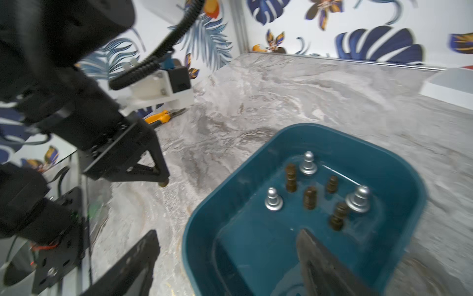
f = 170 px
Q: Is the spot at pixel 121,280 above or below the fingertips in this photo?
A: below
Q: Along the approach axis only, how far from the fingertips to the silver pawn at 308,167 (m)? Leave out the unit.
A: 0.158
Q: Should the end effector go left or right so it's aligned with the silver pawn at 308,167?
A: right
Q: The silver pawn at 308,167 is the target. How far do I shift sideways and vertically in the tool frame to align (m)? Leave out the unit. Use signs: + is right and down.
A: (0.123, 0.058)
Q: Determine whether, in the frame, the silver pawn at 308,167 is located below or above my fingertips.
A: above
